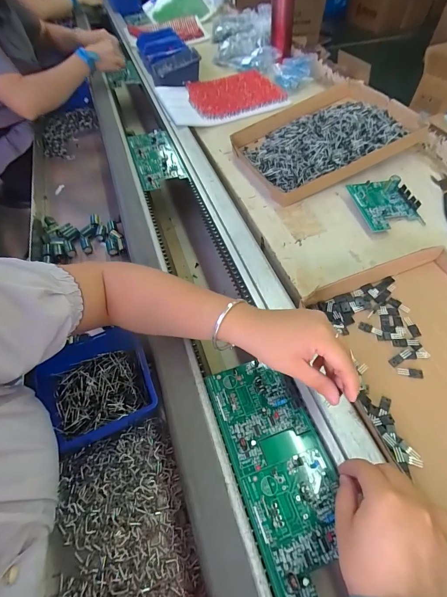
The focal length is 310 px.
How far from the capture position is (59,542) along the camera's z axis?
12.97 inches

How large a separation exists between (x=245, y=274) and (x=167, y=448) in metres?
0.253

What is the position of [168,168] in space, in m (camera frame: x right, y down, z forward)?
(-0.118, -0.281, 0.653)

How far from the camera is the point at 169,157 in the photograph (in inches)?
27.22

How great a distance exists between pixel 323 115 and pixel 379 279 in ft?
1.384

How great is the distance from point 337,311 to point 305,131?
1.434ft

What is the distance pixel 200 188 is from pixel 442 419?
1.684 feet

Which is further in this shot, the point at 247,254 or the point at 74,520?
the point at 247,254

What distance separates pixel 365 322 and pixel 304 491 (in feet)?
0.714

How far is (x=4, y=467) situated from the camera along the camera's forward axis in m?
0.236

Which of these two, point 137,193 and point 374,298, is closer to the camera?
point 374,298

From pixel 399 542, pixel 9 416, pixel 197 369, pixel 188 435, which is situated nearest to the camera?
pixel 399 542

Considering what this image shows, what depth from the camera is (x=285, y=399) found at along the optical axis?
36.0 centimetres

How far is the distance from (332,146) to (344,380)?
1.669 feet

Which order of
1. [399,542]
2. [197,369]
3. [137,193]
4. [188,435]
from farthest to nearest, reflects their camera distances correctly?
[137,193], [197,369], [188,435], [399,542]

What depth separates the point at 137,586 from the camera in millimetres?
304

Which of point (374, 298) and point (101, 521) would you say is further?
point (374, 298)

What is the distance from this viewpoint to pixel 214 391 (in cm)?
36.7

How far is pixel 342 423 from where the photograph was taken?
0.336 metres

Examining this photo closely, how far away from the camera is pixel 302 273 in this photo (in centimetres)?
48.2

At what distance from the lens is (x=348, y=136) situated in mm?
604

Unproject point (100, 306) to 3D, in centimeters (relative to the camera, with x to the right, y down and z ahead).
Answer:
(-14.5, 0.8, 36.5)

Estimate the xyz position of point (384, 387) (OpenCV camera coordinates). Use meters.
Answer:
(0.190, 0.104, 0.371)
